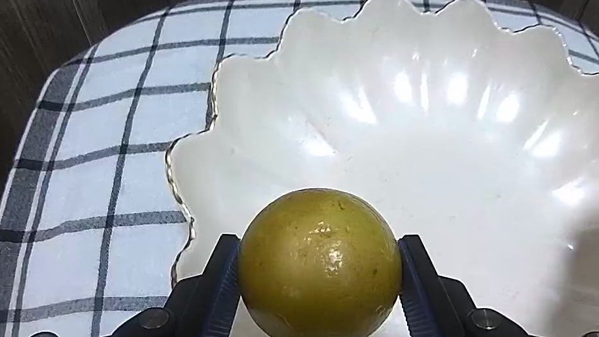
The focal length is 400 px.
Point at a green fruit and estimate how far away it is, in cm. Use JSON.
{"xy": [317, 258], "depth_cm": 9.2}
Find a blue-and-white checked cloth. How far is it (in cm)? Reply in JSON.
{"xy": [92, 229], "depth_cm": 21.2}
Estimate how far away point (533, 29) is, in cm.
24.3
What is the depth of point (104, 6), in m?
0.365
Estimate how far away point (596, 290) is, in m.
0.178
